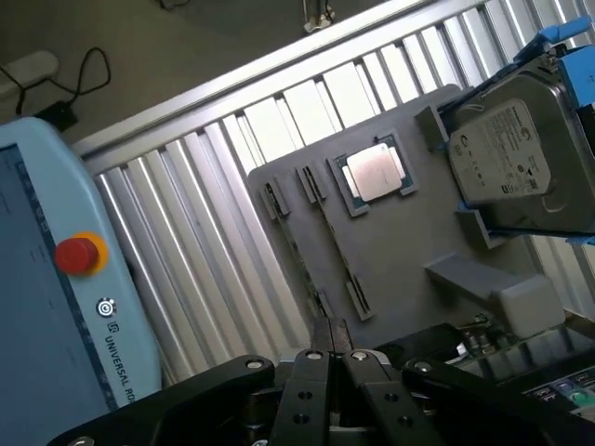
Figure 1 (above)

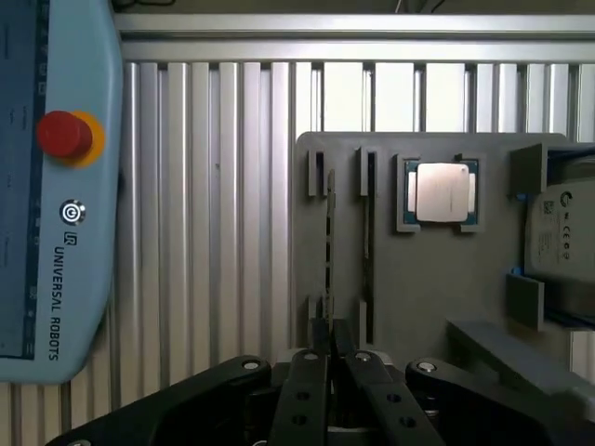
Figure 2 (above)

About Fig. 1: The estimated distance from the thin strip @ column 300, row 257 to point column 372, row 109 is 0.15 meters.
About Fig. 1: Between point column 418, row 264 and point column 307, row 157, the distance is 0.14 meters.
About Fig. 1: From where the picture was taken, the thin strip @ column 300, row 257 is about 0.33 meters away.
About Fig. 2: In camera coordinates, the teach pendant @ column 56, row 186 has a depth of 0.24 meters.
